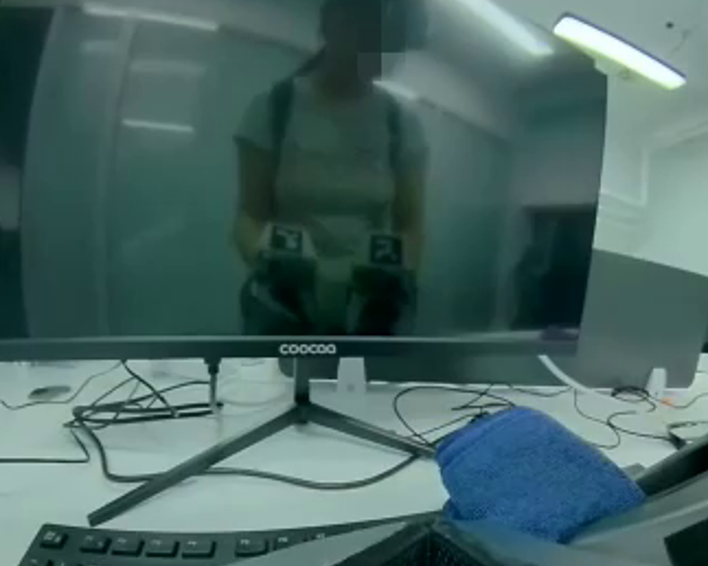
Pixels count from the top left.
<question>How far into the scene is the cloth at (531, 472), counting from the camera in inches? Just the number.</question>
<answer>4.6</answer>
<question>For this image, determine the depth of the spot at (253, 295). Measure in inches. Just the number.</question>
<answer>9.8</answer>
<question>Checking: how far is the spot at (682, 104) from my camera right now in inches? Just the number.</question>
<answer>90.0</answer>
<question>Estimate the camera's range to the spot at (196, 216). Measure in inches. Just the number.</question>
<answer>9.2</answer>
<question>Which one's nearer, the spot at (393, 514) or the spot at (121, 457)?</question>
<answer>spot at (393, 514)</answer>
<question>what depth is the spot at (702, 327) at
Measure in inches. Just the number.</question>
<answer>16.9</answer>
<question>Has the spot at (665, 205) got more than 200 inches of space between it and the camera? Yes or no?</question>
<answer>no</answer>
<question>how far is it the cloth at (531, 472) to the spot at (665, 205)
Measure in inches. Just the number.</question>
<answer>159.8</answer>
